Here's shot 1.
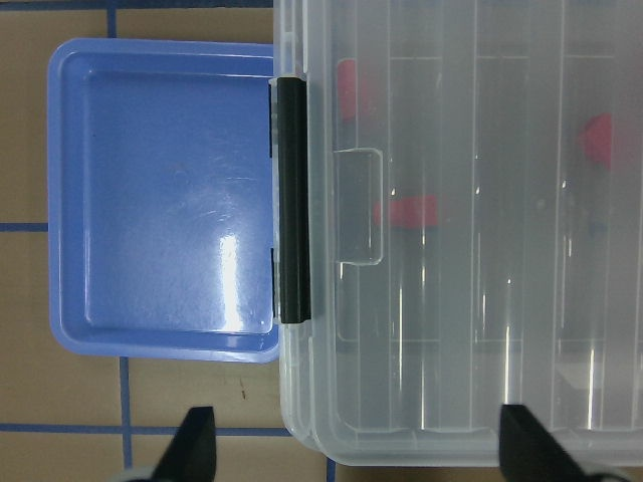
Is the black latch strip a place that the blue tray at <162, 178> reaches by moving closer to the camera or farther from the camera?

Closer.

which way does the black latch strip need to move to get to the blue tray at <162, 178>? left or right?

Left.

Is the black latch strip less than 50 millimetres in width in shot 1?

Yes.

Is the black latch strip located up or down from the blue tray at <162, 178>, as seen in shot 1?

Up.

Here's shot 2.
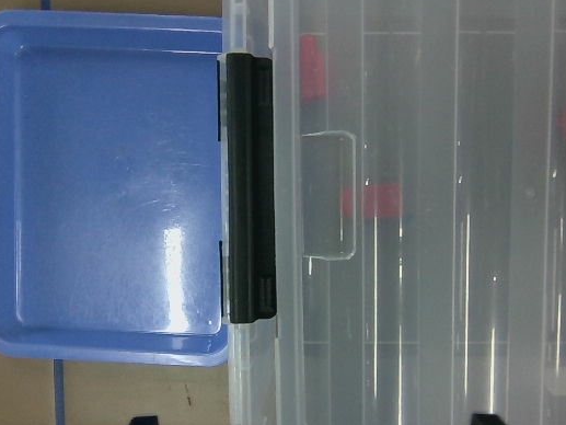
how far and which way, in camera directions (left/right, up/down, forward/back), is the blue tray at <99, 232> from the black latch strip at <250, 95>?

Left by 164 millimetres, down by 88 millimetres, forward by 183 millimetres.

